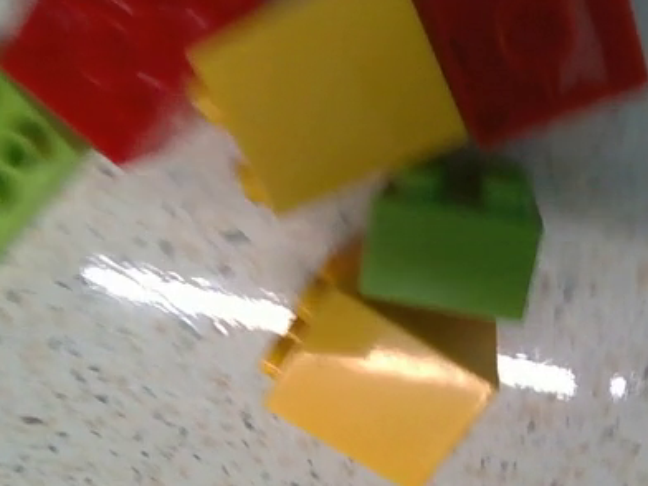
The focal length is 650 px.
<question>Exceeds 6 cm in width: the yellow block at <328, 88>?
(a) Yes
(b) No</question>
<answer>(b) No</answer>
